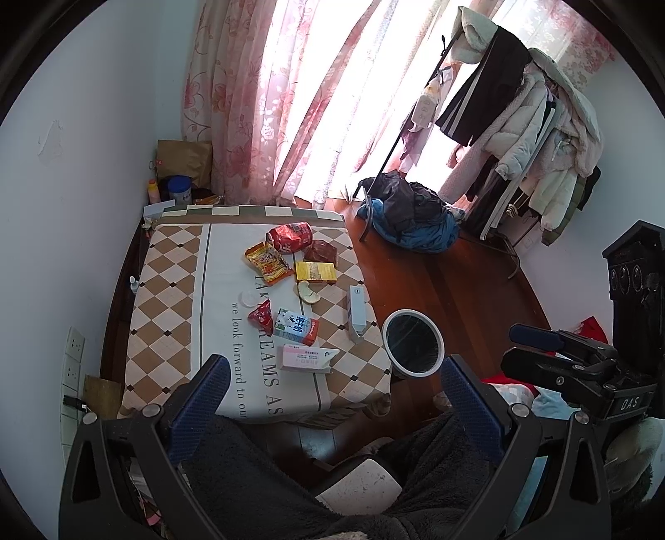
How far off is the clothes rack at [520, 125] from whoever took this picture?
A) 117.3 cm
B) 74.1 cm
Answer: B
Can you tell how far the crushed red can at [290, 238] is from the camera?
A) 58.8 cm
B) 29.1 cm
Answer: A
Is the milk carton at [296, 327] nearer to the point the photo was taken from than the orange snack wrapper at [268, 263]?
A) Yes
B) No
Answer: A
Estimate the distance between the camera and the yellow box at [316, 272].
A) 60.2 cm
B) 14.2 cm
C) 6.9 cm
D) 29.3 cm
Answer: A
